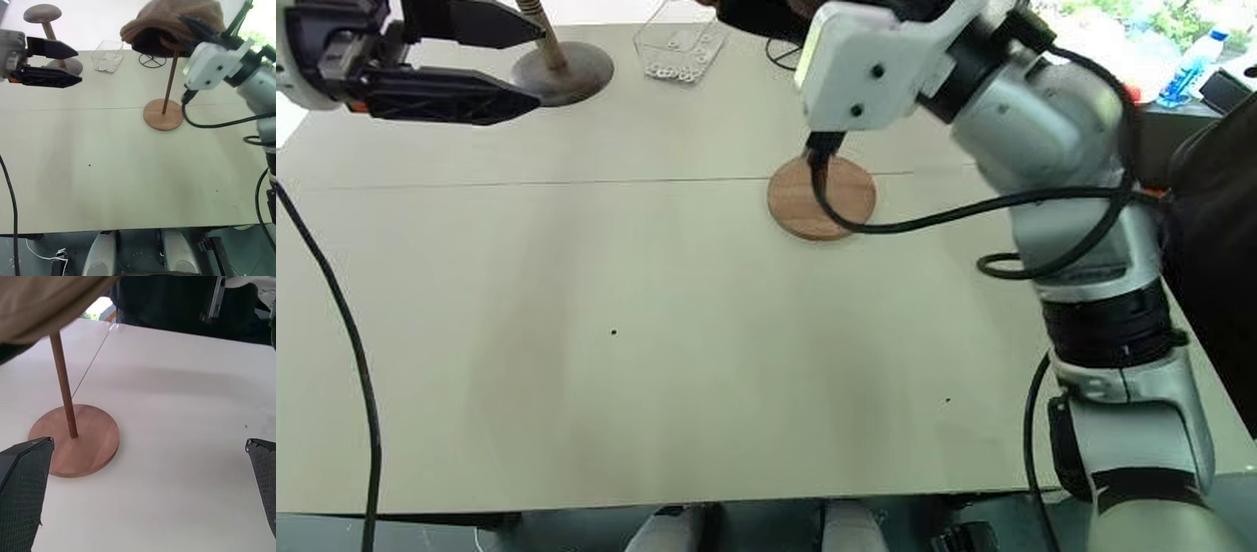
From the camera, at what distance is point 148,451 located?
0.42 m

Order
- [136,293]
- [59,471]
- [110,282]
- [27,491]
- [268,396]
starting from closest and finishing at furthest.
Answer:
[27,491] < [110,282] < [59,471] < [268,396] < [136,293]

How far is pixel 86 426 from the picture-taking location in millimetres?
440

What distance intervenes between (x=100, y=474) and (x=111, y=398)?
0.16m

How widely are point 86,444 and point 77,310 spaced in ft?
0.86

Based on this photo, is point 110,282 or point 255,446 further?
point 110,282

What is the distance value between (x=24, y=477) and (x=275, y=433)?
0.47 m

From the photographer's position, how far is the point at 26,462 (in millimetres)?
76

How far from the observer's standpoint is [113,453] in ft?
1.33

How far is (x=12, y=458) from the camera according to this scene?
7.3 cm

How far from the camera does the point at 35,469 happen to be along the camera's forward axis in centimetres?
8.1

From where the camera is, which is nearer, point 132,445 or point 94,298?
point 94,298

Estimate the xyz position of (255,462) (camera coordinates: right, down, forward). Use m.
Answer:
(0.040, 0.017, 0.098)

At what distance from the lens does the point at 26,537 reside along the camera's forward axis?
0.07 m

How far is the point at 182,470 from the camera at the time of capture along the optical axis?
405 millimetres

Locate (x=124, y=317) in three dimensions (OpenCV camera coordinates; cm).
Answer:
(-4.5, -31.2, 92.0)

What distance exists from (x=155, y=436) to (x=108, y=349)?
263 millimetres

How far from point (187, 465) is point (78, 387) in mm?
245

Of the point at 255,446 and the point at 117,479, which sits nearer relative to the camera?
the point at 255,446

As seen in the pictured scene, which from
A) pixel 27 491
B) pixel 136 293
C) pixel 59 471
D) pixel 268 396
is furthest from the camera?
pixel 136 293

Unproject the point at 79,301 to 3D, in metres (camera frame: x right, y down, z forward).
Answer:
(-0.037, -0.070, 0.176)

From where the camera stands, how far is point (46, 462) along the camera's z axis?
0.09 m

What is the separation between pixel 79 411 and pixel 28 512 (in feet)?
1.28
